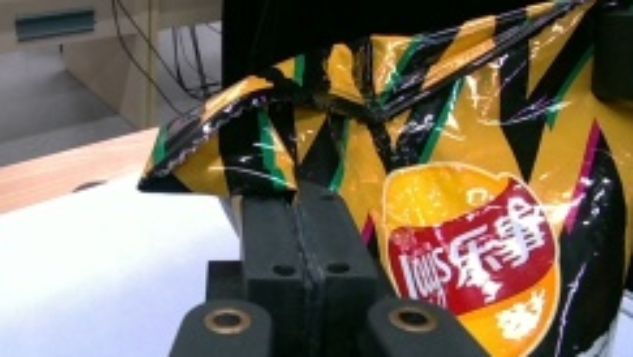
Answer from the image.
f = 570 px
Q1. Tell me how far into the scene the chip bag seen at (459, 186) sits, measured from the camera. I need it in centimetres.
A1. The chip bag seen at (459, 186) appears at a camera distance of 15.4 centimeters.

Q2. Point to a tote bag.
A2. I can't find the tote bag in this picture.

